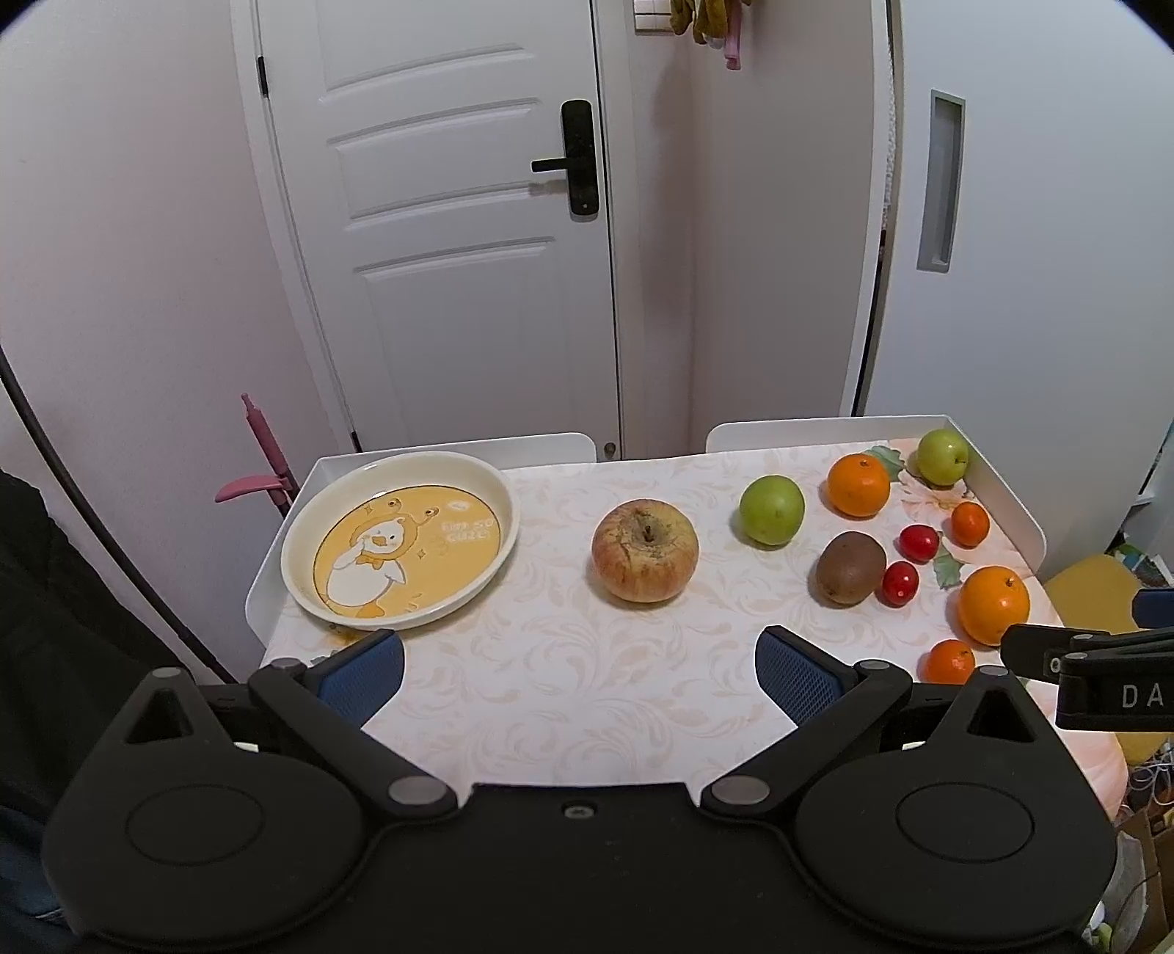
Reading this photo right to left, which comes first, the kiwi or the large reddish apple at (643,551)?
the kiwi

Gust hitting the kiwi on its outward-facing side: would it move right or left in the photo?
left

